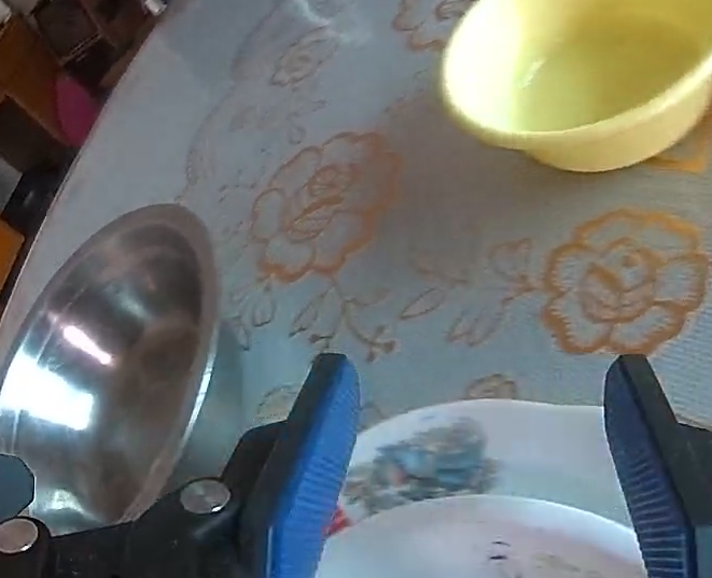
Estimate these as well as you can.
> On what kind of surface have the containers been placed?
They have been placed on a table covered with a patterned cloth or sheet.
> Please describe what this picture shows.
The picture shows a gripper with blue-lined fingers above a white dish with a printed design, with a shiny metal basin and a yellow bowl nearby on a covered table.
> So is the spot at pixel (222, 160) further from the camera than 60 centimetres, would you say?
no
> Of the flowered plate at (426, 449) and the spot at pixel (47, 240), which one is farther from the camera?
the spot at pixel (47, 240)
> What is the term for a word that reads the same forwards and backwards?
Such a word is called a palindrome.
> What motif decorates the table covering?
It is decorated with large orange flowers and leafy stems.
